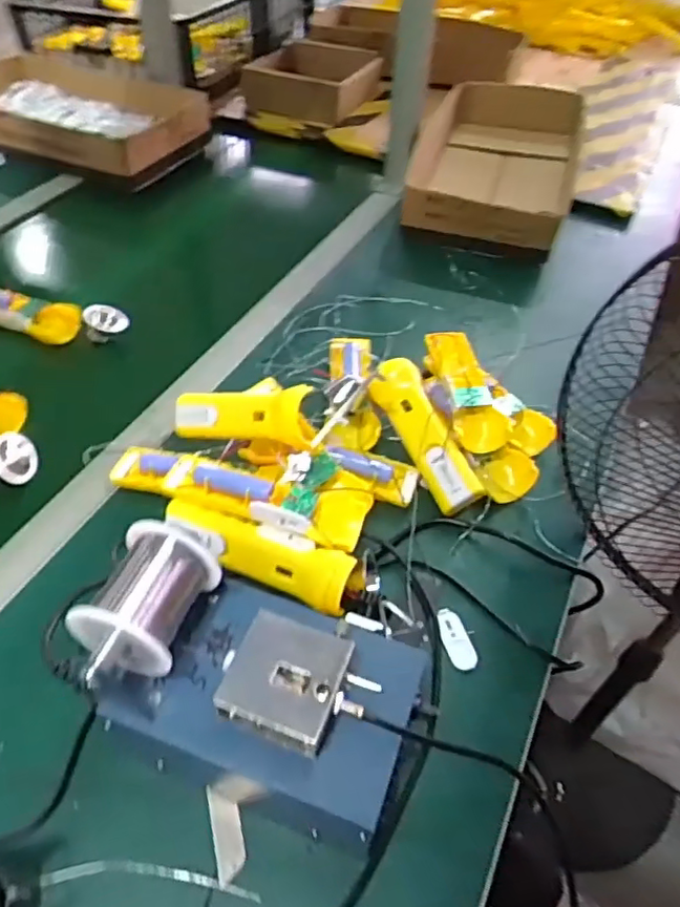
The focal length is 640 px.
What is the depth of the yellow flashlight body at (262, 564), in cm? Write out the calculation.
Endpoints: (168, 504), (359, 588)
True size ≈ 16.8 cm
Size in the image = √((359 − 168)² + (588 − 504)²) = 209 px
Distance = focal length × true size ÷ size in the image = 640 × 16.8 ÷ 209 = 51.4 cm
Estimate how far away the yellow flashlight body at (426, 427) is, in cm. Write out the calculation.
Endpoints: (383, 361), (463, 509)
True size ≈ 16.2 cm
Size in the image = √((463 − 383)² + (509 − 361)²) = 168 px
Distance = focal length × true size ÷ size in the image = 640 × 16.2 ÷ 168 = 61.7 cm
